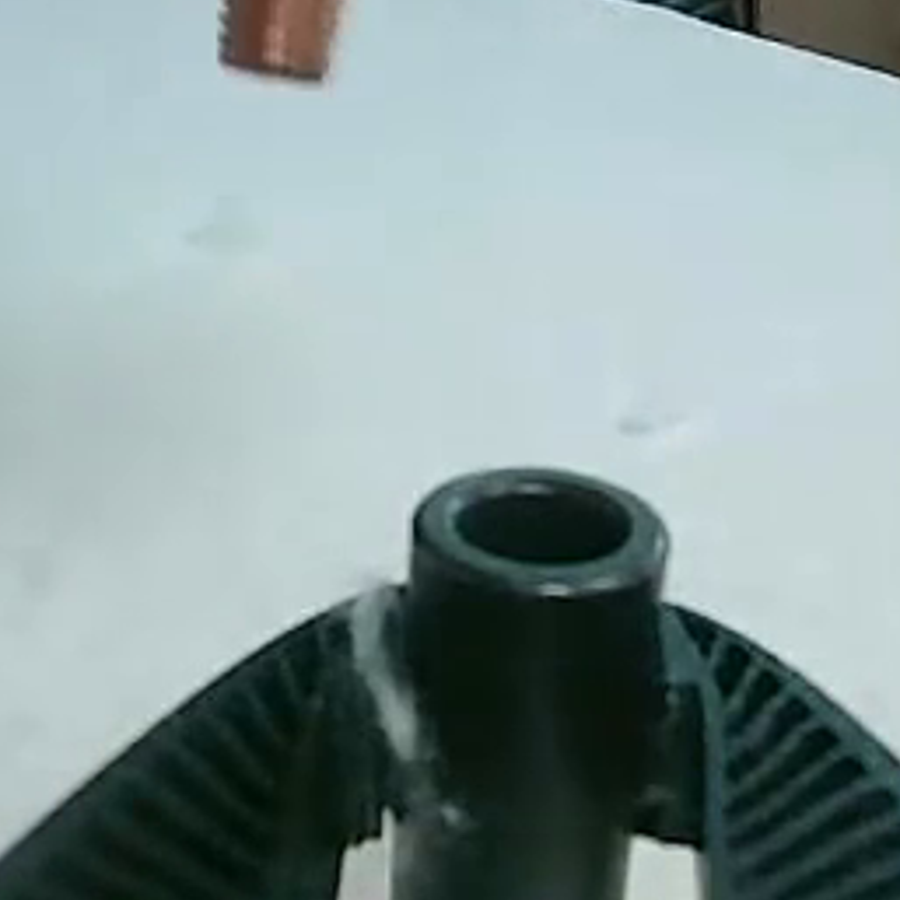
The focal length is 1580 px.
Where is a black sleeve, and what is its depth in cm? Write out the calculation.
Pixel: (527, 712)
Edge pixels: (379, 730), (663, 730)
Size in pixels = 663 − 379 = 284 px
Real size ≈ 2.3 cm
Distance from the camera = focal length × real size ÷ size in pixels = 1580 × 2.3 ÷ 284 = 12.8 cm
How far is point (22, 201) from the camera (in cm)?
41.9
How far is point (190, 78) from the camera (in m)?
0.484
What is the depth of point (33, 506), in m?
0.318
